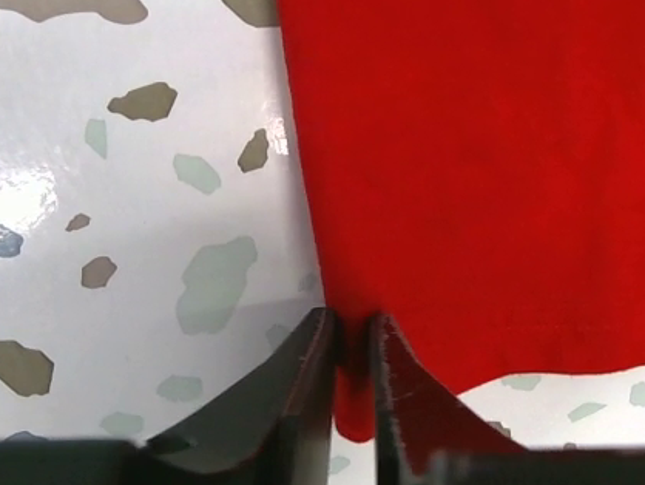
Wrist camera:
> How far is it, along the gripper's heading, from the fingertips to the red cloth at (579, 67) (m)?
0.049 meters
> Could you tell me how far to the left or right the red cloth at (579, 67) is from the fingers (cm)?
right by 5.8 centimeters
